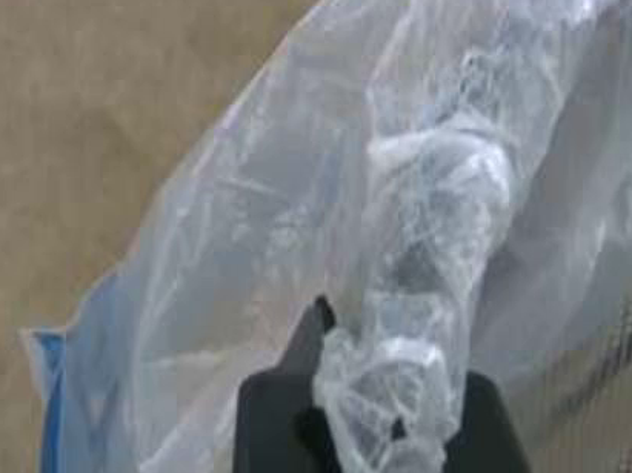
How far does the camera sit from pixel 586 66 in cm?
14.6

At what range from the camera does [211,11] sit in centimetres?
77.9

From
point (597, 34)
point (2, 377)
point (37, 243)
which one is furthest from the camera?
point (37, 243)

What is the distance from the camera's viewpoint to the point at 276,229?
0.152 m

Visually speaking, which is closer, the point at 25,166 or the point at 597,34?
the point at 597,34

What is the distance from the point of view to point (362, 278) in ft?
0.397

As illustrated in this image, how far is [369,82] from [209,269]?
43 mm

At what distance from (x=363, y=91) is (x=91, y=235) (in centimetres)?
46.3

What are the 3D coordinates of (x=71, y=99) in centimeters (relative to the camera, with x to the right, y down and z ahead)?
(-21.1, -8.8, 64.9)

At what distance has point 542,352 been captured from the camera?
6.83 inches

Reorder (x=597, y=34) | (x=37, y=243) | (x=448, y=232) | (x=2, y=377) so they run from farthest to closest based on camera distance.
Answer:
(x=37, y=243)
(x=2, y=377)
(x=597, y=34)
(x=448, y=232)

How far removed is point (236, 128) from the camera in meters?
0.161

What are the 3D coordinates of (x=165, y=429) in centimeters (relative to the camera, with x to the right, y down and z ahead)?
(-3.1, 3.0, 15.1)

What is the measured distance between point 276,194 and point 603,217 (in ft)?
0.238

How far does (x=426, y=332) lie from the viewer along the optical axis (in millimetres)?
111

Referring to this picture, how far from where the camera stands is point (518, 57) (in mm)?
130

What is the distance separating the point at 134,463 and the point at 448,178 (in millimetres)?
81

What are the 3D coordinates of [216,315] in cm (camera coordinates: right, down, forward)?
(-2.1, 1.3, 15.4)

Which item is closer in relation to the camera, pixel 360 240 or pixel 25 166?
pixel 360 240

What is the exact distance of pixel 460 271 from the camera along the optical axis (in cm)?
11.6

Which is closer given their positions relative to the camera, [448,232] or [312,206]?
[448,232]

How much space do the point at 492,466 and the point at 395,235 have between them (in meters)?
0.030

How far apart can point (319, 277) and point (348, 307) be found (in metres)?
0.021
